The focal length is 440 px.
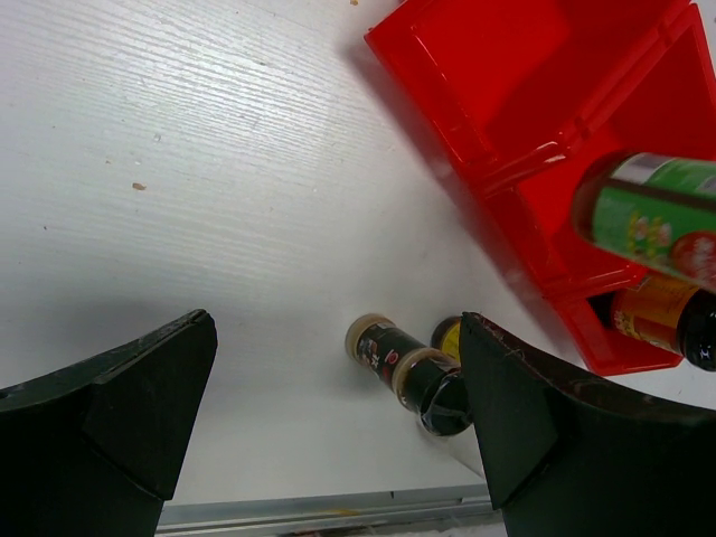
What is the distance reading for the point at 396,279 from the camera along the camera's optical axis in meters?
0.330

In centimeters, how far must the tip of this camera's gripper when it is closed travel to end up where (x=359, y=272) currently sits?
16.8

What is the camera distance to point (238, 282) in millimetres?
283

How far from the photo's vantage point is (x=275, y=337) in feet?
0.990

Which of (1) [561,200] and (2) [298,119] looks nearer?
(2) [298,119]

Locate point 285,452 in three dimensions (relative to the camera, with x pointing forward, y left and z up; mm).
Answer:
(326, 47, -134)

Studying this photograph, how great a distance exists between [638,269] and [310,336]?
243 mm

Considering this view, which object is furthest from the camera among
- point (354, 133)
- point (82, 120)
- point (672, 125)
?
point (672, 125)

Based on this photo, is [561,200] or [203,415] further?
[561,200]

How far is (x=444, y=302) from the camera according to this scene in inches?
13.94

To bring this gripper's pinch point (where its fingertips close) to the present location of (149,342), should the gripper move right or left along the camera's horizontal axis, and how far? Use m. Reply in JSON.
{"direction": "left", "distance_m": 0.045}

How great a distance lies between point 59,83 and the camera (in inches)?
8.74

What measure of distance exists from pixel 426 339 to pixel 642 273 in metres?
0.166

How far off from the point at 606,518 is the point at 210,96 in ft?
0.855

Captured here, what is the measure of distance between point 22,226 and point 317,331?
18.4 centimetres

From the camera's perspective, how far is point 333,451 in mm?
343

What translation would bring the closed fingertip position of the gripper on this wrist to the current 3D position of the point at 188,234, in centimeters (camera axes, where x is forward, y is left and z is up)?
(11.4, 9.1, 4.0)

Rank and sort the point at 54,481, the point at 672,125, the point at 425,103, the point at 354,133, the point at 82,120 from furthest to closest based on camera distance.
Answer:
the point at 672,125
the point at 354,133
the point at 425,103
the point at 82,120
the point at 54,481

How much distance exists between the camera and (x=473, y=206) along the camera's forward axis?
0.344m

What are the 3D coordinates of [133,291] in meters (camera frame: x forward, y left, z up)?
(0.258, 0.128, -0.011)

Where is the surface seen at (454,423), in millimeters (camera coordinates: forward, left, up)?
(241, -58, -83)

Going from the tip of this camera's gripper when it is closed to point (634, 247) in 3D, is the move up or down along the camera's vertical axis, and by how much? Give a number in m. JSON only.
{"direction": "up", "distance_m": 0.029}

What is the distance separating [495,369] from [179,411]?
8.6 centimetres

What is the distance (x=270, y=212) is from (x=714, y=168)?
22.7 cm

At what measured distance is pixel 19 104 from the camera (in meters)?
0.217

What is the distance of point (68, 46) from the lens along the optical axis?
0.722ft

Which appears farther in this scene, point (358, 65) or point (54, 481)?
point (358, 65)
